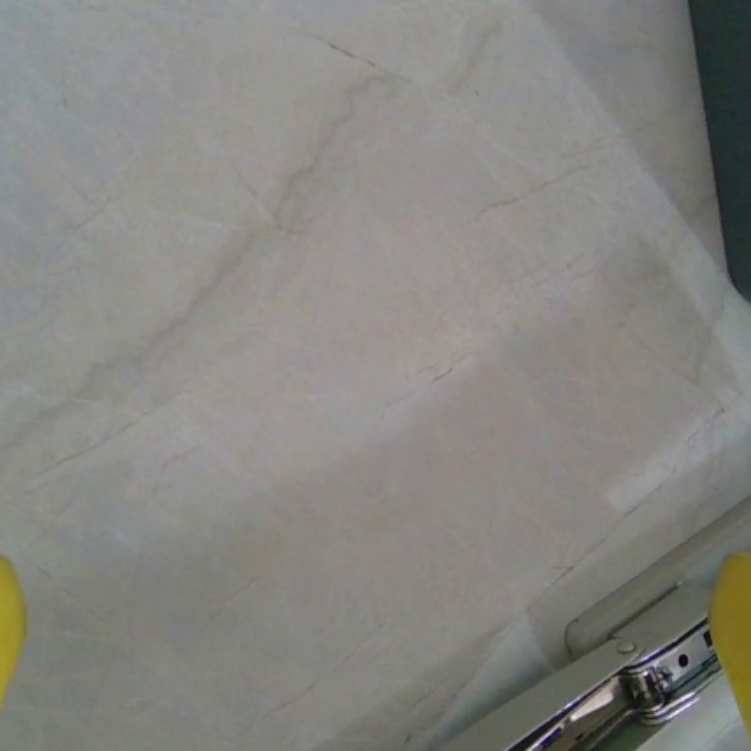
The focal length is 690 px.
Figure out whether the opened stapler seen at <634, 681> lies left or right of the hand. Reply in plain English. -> To reach the opened stapler seen at <634, 681>, the hand has to go right.
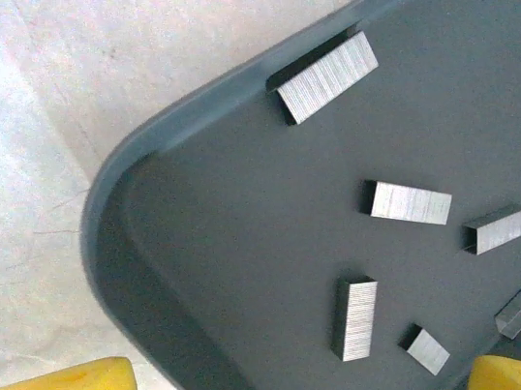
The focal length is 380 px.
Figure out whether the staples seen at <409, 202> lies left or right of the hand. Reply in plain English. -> To reach the staples seen at <409, 202>, the hand has to go right.
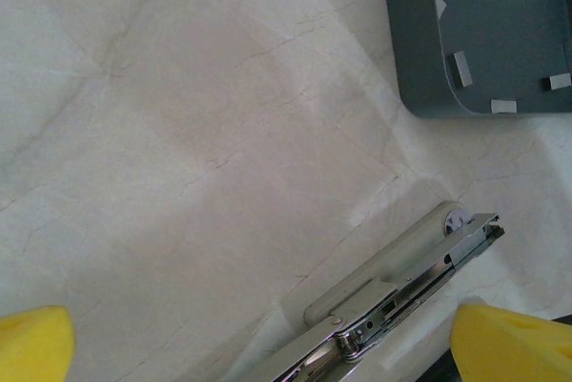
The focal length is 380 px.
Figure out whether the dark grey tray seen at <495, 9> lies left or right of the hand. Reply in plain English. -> To reach the dark grey tray seen at <495, 9>, the hand has to go right.
